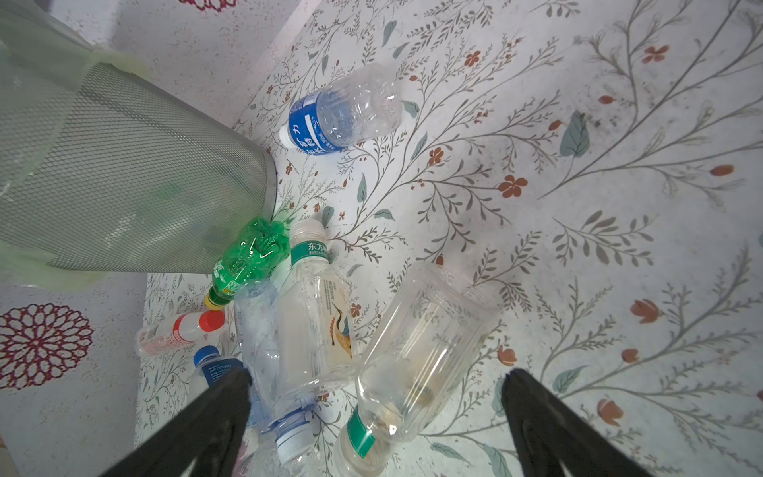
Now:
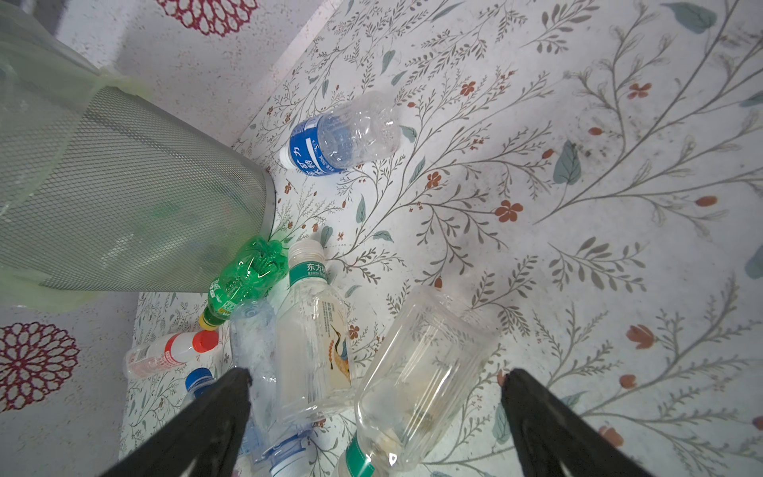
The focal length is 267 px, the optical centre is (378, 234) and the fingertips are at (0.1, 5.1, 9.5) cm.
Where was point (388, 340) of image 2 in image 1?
[387, 318]
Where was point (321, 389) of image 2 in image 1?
[323, 365]
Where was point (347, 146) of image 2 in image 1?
[347, 123]
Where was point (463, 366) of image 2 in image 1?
[462, 341]
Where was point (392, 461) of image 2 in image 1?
[392, 432]
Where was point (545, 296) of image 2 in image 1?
[547, 272]
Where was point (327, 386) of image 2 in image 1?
[329, 363]
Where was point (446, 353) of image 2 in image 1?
[445, 329]
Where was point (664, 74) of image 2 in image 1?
[683, 34]
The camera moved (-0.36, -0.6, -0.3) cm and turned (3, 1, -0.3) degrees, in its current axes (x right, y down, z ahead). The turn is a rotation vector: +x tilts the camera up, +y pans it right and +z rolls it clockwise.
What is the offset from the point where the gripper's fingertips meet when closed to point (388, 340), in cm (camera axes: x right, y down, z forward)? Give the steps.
Same point in image 1: (387, 318)
Lens distortion: small
With the camera's turn undone = (387, 318) rotated by (-3, -1, 0.3) degrees = (382, 334)
Disparity in x = 382 - 388 = -6 px, too small to triangulate
Depth by eye ≈ 18.3 cm
Right of the camera ≈ 0.7 cm
Down from the camera ≈ 6.8 cm
From the fingertips = (right, down, depth) - fingertips = (0.7, 6.8, 18.3) - (0.1, 5.1, 9.5) = (0.6, 1.7, 8.8) cm
Is that point where the fingertips would close? no
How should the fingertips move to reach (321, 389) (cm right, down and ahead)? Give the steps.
Same point in image 1: (323, 365)
Lens distortion: small
With the camera's turn undone = (323, 365) rotated by (-3, -1, 0.3) degrees = (316, 383)
Disparity in y = 383 - 389 = -6 px, too small to triangulate
Depth by eye ≈ 21.7 cm
Right of the camera ≈ -4.6 cm
Down from the camera ≈ 11.8 cm
From the fingertips = (right, down, depth) - fingertips = (-4.6, 11.8, 21.7) - (0.1, 5.1, 9.5) = (-4.7, 6.7, 12.2) cm
Is that point where the fingertips would close? no
